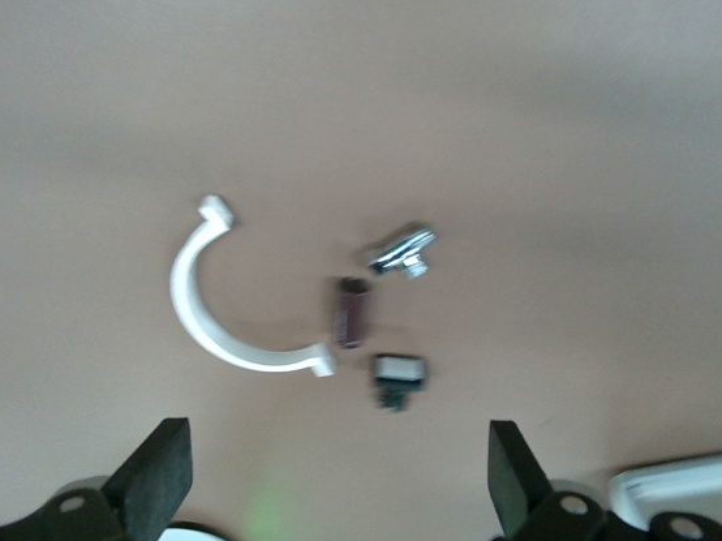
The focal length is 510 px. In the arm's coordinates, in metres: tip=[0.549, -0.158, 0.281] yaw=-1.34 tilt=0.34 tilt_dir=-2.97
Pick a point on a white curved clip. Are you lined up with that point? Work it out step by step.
White curved clip: pixel (200, 322)
Going straight down, the gripper lands at: (365, 189)
Offset right in the picture ≈ -0.158 m
Offset up in the picture ≈ -0.125 m
Picture right, in the arm's axes = (cos(yaw), sin(yaw)) = (cos(-1.34), sin(-1.34)) = (0.229, -0.973)
Picture up, in the arm's axes = (-sin(yaw), cos(yaw)) = (0.973, 0.229)
Move = offset right × picture right + offset up × picture up = -0.158 × (0.229, -0.973) + (-0.125) × (0.973, 0.229) = (-0.158, 0.125) m
Goal = tip + move = (0.549, -0.158) + (-0.158, 0.125) = (0.391, -0.033) m
Distance to move = √((-0.158)² + 0.125²) = 0.201 m
Lined up (within 0.02 m)? 0.201 ≥ 0.02, so no
